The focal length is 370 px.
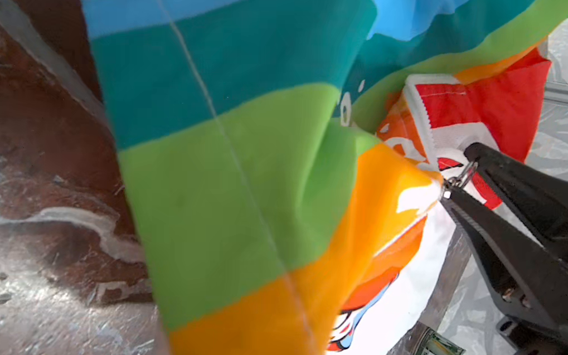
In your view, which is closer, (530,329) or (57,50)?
(57,50)

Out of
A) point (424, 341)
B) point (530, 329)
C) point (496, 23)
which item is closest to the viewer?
point (530, 329)

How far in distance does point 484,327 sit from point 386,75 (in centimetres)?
76.5

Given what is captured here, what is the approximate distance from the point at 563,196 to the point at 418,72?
0.108 metres

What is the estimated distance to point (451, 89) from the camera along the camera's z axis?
0.284 metres

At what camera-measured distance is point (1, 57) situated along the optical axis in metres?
0.103

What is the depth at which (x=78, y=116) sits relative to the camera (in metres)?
0.127

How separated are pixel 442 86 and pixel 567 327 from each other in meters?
0.160

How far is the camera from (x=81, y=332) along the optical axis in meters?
0.157

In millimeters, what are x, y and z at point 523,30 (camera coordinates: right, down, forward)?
(150, -88, 257)

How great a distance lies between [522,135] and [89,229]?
31.1 centimetres

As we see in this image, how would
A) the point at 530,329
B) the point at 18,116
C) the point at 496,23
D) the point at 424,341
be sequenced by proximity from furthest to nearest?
the point at 424,341 → the point at 496,23 → the point at 530,329 → the point at 18,116

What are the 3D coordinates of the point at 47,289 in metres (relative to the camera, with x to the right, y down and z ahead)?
(-0.093, 0.041, 0.138)

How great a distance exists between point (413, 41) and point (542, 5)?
0.083 meters

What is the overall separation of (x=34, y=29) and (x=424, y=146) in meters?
0.195

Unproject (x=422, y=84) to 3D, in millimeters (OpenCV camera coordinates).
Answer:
(90, -58, 262)

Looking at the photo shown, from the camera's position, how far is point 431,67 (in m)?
0.263

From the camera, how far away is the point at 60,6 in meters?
0.111

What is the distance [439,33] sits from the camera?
0.250m

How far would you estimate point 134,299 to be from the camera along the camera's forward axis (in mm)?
174

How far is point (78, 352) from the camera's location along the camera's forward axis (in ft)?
0.522

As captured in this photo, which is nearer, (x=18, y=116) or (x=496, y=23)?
(x=18, y=116)
